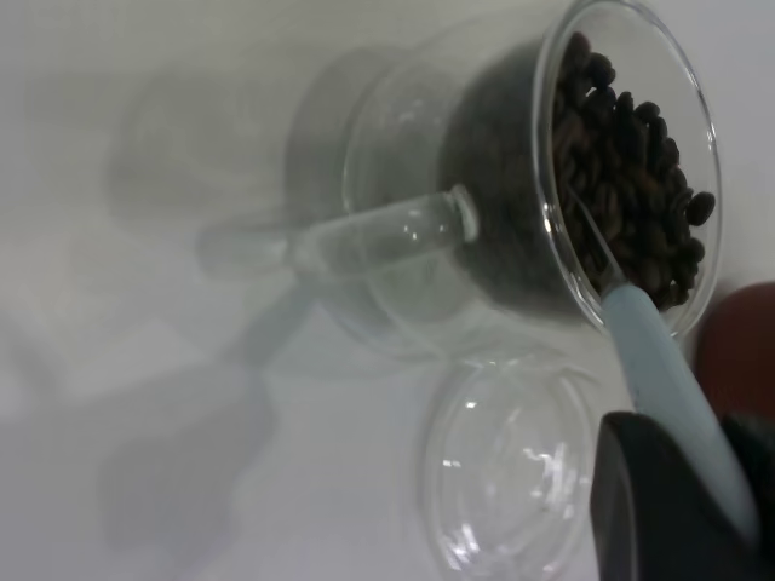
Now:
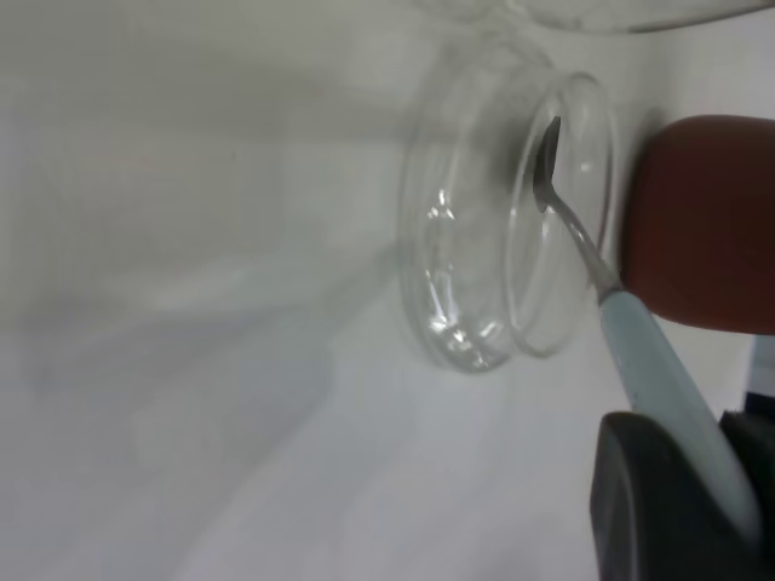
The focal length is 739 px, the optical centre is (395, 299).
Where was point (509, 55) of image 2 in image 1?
[513, 339]
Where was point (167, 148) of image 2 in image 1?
[249, 534]
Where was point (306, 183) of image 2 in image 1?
[352, 510]
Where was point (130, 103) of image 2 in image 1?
[222, 520]
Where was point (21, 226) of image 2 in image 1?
out of view
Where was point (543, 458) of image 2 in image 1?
out of view
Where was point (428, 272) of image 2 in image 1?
[477, 526]
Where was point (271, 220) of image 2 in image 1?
[330, 545]
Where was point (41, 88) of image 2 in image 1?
[171, 538]
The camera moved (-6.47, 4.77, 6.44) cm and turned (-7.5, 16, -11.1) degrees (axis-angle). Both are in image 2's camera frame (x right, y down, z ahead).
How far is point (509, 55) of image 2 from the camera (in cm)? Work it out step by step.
In image 1: (513, 339)
Lens distortion: small
With the camera's turn undone = (513, 339) rotated by (7.5, -16, 11.1) degrees = (306, 244)
Disparity in x = 306 - 509 = -203 px
Pixels from centre = 306 - 395 = -89 px
Depth = (focal length · move right - pixels from centre · move ahead) / disparity = (739 · (-6.47) - (-89) · 6.44) / (-203) = (-4781.33 - (-573.16)) / (-203) = -4208.17 / (-203) = 20.7 cm
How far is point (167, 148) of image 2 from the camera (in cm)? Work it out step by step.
In image 1: (249, 534)
Lens distortion: small
With the camera's turn undone = (249, 534) rotated by (7.5, -16, 11.1) degrees = (-13, 395)
Disparity in y = 395 - 148 = 247 px
Pixels from centre = 395 - 299 = 96 px
Depth = (focal length · move down - pixels from centre · move ahead) / disparity = (739 · 4.77 - 96 · 6.44) / 247 = (3525.03 - 618.24) / 247 = 2906.79 / 247 = 11.8 cm
